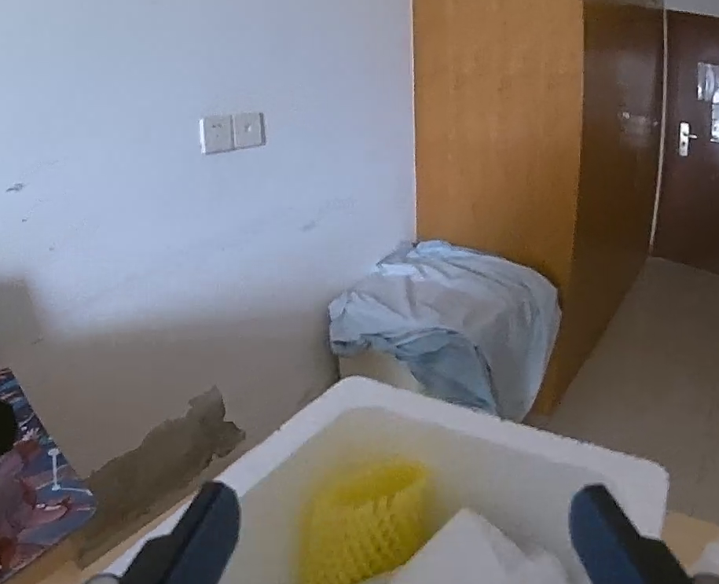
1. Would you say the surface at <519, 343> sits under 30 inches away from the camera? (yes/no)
no
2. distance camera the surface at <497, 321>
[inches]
around 48.7 inches
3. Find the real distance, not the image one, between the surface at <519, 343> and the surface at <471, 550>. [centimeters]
around 117.5 centimeters
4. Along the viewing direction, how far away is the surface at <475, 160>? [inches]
around 59.0 inches
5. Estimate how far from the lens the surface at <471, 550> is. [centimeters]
around 19.2 centimeters
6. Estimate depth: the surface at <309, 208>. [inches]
around 51.7 inches
